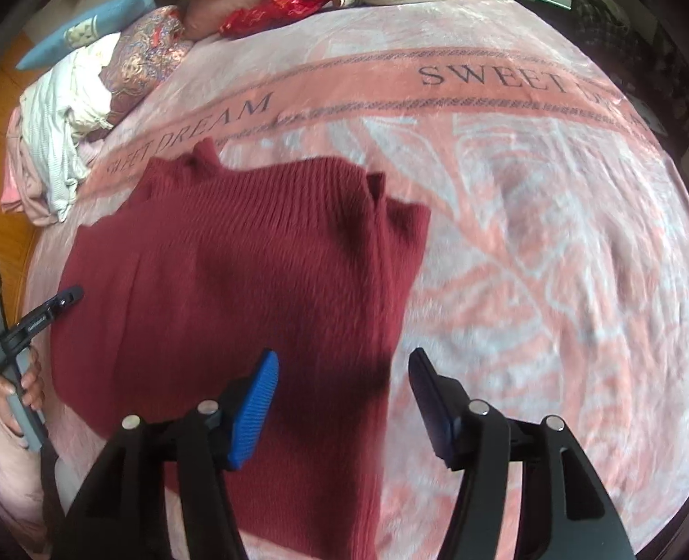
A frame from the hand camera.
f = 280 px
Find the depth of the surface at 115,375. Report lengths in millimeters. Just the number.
170
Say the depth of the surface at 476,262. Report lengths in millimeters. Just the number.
163
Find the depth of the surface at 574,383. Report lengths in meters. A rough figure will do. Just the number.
0.12
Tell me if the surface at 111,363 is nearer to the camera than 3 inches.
No.
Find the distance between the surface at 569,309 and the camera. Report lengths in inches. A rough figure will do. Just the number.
5
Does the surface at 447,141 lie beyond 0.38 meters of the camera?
No.
